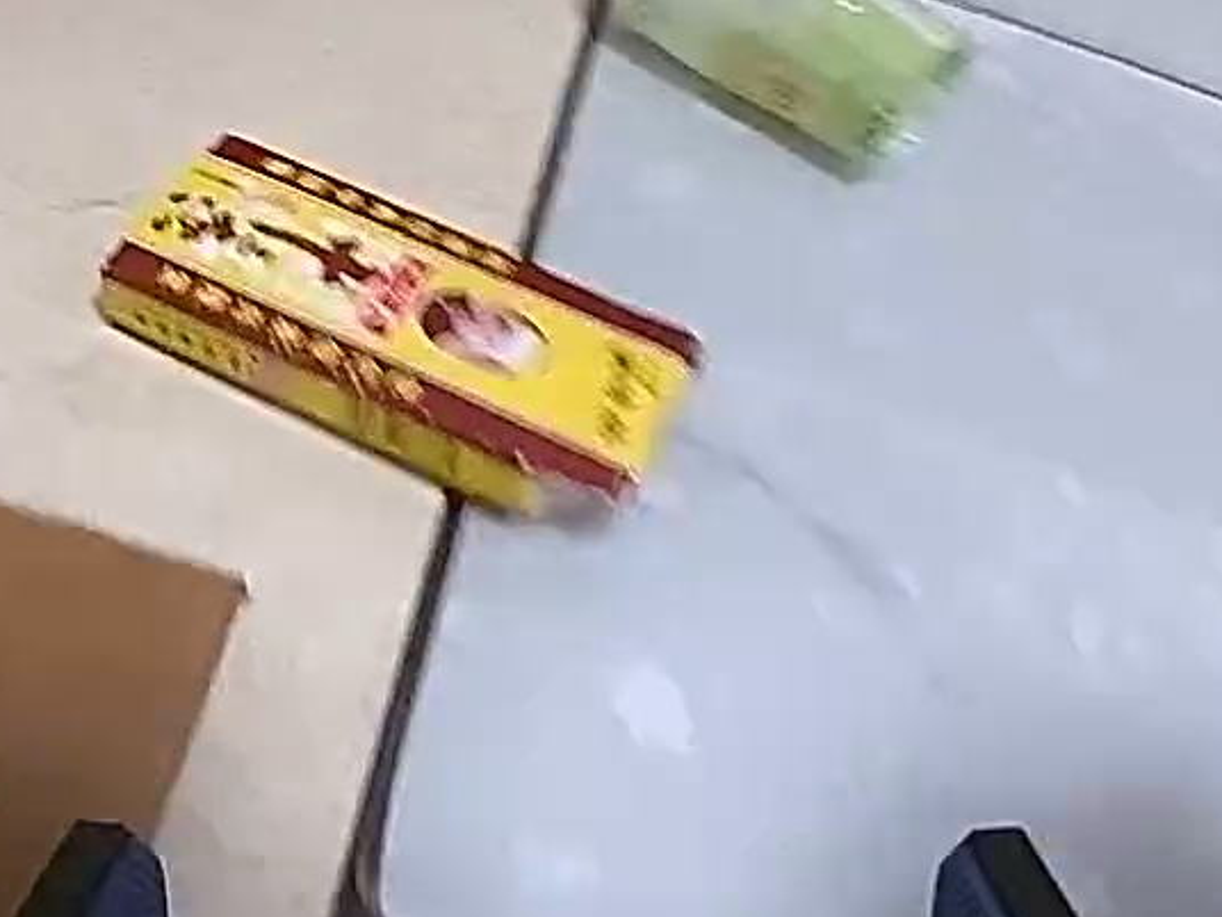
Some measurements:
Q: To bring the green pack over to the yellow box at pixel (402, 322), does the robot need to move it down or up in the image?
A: down
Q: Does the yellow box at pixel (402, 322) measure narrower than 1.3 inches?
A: nope
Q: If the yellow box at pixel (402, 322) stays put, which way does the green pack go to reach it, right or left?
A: left
